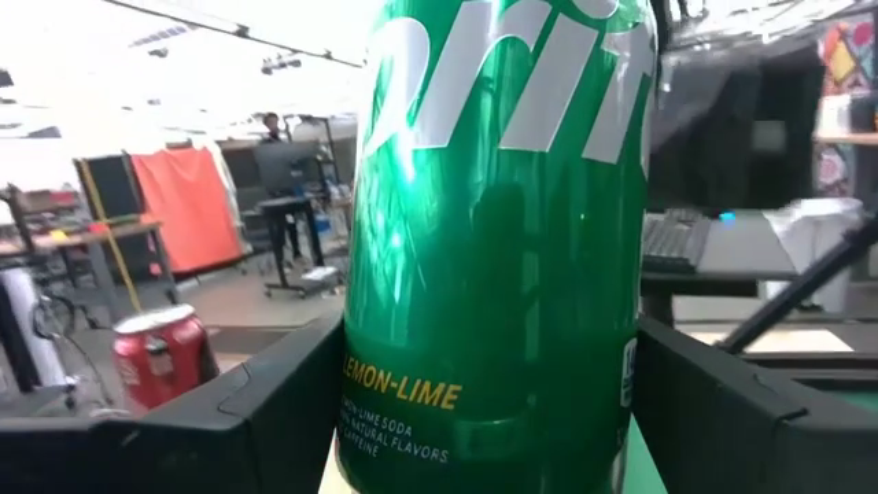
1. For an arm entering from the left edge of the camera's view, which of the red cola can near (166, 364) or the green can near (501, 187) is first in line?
The red cola can.
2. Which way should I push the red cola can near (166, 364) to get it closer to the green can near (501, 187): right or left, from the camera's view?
Right.
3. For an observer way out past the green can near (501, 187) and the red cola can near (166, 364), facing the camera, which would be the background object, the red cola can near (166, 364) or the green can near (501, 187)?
The green can.
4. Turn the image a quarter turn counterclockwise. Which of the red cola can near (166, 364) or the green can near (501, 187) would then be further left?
The green can.
